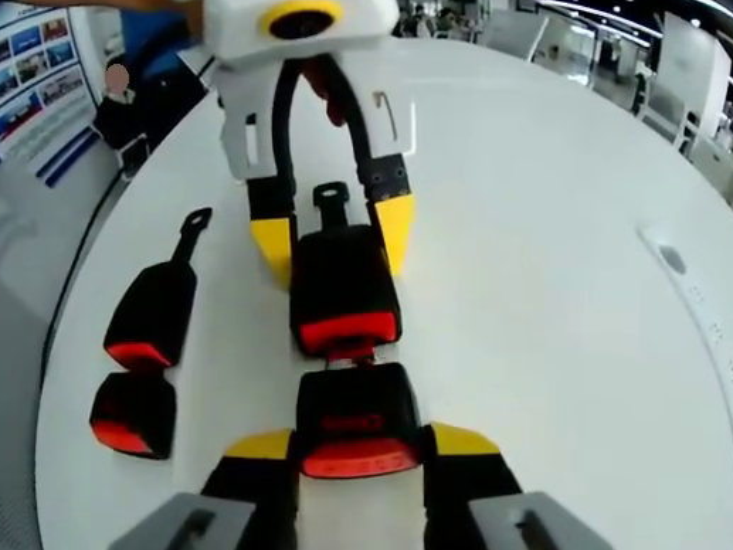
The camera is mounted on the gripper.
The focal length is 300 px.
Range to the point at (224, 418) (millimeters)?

127 mm.

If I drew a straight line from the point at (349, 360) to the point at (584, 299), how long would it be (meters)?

0.154 m.

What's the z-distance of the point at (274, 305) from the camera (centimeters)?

17.0 cm.

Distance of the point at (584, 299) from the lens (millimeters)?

157 mm.

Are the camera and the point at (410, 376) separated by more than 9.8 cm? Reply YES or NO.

YES.

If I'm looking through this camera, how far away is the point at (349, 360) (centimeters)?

13.0 cm.

